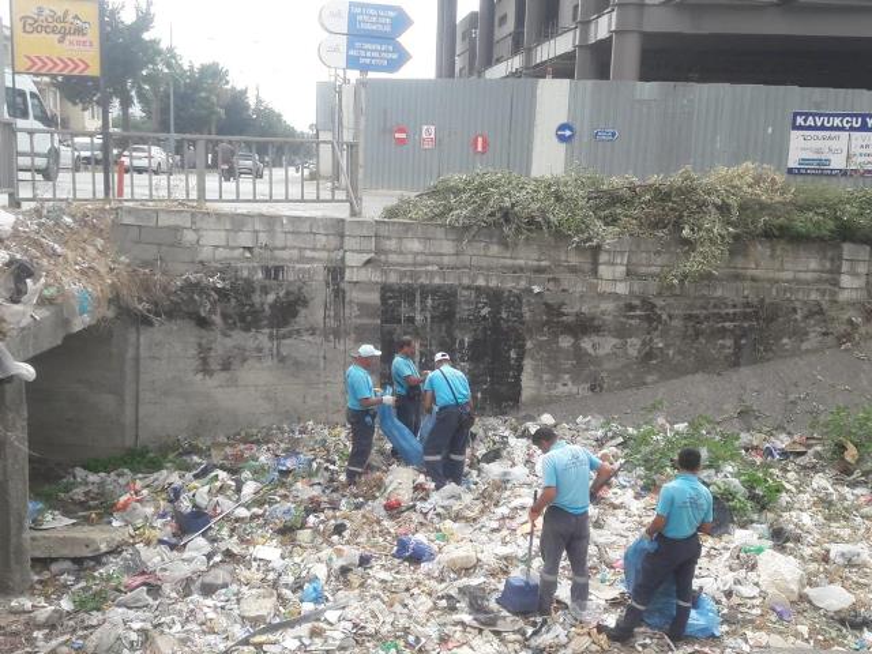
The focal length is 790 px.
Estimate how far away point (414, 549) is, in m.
6.262
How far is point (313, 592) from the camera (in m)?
5.691
